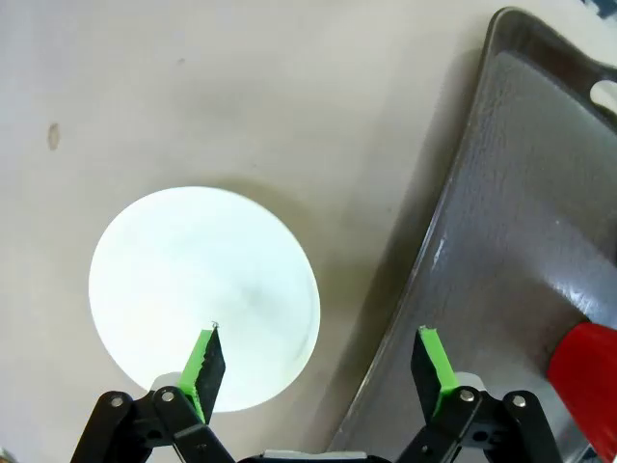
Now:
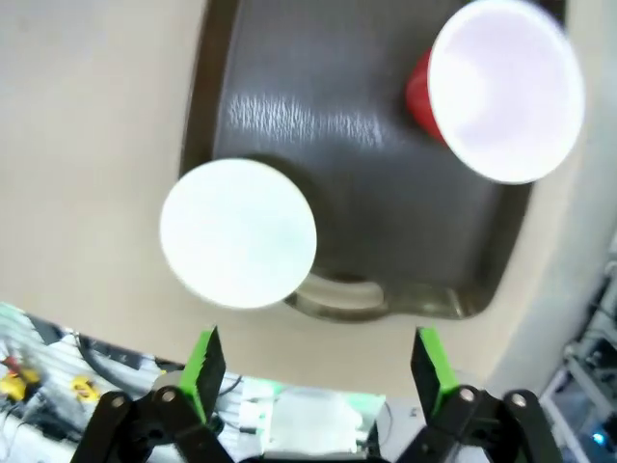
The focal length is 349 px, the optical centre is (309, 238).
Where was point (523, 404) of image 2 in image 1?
on the gripper
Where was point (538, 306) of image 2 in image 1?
hidden
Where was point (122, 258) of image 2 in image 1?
out of view
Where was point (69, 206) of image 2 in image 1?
hidden
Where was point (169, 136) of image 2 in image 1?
[302, 393]
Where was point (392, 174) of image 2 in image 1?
hidden
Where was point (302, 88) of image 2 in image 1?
[472, 361]
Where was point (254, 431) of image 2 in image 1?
out of view
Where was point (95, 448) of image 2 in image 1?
on the gripper
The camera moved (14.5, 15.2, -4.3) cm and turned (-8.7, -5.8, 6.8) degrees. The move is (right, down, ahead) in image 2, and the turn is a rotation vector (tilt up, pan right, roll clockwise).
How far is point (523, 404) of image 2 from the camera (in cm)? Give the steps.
Match in image 1: it moves with the camera, so can't triangulate
Depth ≈ 8.3 cm
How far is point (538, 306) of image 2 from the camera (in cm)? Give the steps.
Match in image 1: hidden, so can't triangulate
Depth ≈ 137.4 cm
